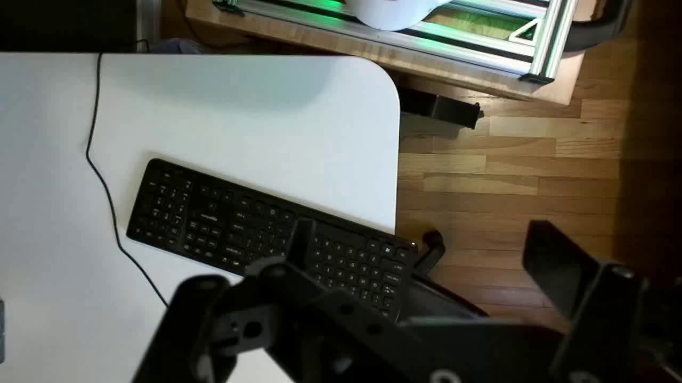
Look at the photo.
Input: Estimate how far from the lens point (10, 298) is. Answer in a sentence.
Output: The distance from the camera to point (10, 298) is 0.69 metres.
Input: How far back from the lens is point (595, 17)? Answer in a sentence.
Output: In this image, the depth of point (595, 17) is roughly 0.58 metres.
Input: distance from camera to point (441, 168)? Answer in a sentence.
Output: As far as I can tell, point (441, 168) is 1.41 metres from the camera.
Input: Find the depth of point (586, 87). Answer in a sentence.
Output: The photo places point (586, 87) at a depth of 1.34 metres.
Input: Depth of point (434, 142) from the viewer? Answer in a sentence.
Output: Point (434, 142) is at a depth of 1.41 metres.
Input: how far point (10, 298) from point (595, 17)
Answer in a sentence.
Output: The vector from point (10, 298) to point (595, 17) has a length of 1.07 metres.
